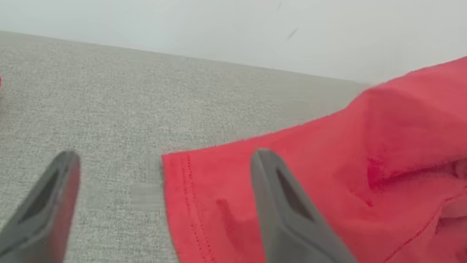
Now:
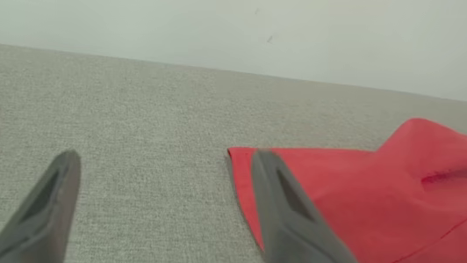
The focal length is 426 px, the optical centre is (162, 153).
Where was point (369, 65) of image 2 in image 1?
[391, 64]
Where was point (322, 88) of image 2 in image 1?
[345, 85]
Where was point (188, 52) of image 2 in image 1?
[209, 46]
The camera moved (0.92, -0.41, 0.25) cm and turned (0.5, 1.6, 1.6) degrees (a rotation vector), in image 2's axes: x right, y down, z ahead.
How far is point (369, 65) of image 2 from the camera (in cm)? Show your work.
Match in image 1: (391, 64)
Lens distortion: small
Without the rotation = (391, 64) rotated by (-0.5, -1.6, -1.6) degrees = (373, 63)
Disparity in x = 373 - 369 = 4 px, too small to triangulate
Estimated depth ~ 67.8 cm
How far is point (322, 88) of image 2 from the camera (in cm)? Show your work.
Match in image 1: (345, 85)
Lens distortion: small
Without the rotation = (345, 85) rotated by (-0.5, -1.6, -1.6) degrees = (329, 85)
Disparity in x = 329 - 322 = 7 px, too small to triangulate
Estimated depth ~ 45.9 cm
